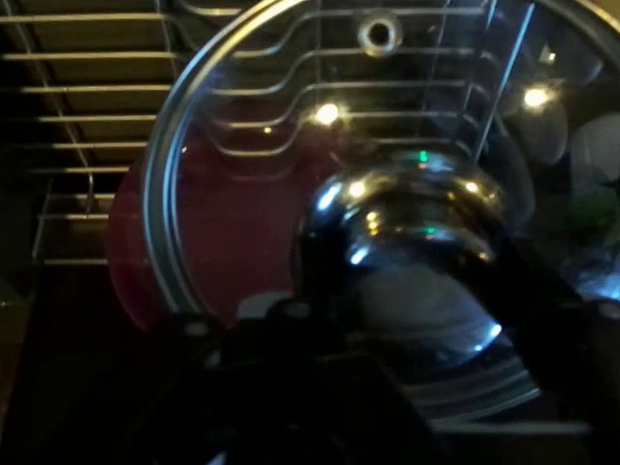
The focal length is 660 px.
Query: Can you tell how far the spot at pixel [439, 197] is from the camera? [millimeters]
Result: Around 164 mm.
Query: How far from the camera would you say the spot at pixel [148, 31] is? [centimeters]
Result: Around 38.8 cm.
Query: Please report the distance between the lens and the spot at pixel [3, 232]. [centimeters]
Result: Around 43.3 cm.
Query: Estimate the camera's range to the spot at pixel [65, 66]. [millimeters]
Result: Around 414 mm.
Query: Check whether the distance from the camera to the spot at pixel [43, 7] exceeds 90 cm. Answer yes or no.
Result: No.
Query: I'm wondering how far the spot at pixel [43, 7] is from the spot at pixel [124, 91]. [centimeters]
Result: Around 7.5 cm.
